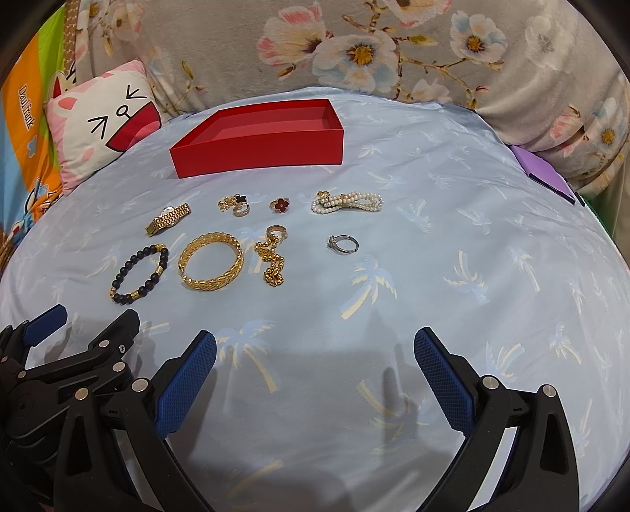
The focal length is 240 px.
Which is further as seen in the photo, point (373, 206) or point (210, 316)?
point (373, 206)

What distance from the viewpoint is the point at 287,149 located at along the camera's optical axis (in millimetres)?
288

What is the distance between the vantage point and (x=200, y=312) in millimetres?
160

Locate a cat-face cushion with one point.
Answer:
[100, 126]

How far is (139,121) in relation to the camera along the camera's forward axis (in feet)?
1.467

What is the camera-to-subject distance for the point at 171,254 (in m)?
0.199

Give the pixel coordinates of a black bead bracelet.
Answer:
(139, 274)

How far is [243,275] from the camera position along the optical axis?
0.597ft

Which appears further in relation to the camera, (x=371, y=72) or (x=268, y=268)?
(x=371, y=72)

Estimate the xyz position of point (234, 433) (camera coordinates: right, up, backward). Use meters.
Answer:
(-0.045, -0.092, -0.105)

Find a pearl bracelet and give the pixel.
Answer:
(349, 202)

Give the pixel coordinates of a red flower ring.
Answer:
(280, 205)

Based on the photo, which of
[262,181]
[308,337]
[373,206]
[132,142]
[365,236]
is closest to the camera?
[308,337]

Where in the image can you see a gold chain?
[272,260]

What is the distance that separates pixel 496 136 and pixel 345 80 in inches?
17.54

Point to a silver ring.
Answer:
[343,244]

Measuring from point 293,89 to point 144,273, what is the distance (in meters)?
0.616

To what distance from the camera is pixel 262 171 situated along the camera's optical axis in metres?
0.299

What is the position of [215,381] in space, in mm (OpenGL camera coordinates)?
(-61, -70, -126)

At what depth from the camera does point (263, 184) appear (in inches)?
10.82

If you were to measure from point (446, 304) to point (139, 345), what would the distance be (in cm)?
22.9

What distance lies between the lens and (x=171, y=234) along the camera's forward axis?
8.59 inches

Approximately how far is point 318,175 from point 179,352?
245mm
